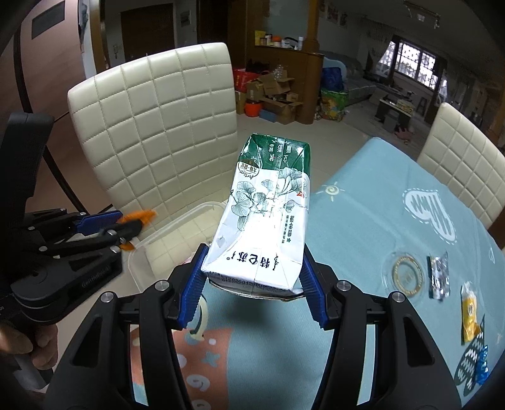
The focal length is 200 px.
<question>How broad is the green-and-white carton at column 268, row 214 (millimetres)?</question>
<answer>48mm</answer>
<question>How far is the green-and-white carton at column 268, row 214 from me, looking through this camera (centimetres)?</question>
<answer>11.3cm</answer>
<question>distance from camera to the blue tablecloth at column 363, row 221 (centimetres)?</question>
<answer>25.3cm</answer>
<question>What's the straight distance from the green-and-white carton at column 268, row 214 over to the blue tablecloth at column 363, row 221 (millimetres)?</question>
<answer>210mm</answer>
